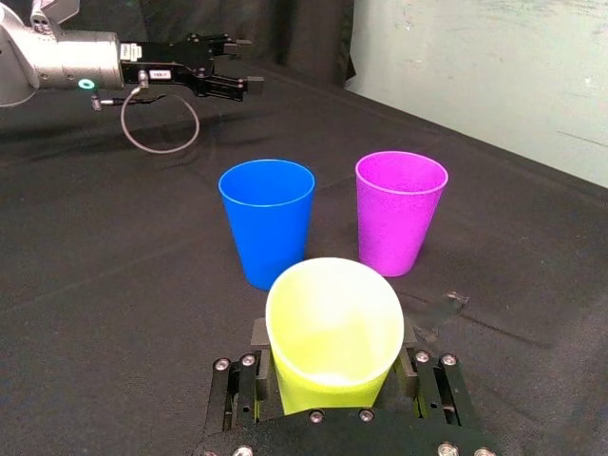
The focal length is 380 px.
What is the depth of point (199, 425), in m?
0.200
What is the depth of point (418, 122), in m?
0.559
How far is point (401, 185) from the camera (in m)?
0.299
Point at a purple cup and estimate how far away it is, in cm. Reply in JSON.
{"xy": [399, 212], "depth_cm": 24.7}
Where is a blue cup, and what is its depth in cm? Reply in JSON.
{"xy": [267, 221], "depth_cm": 23.0}
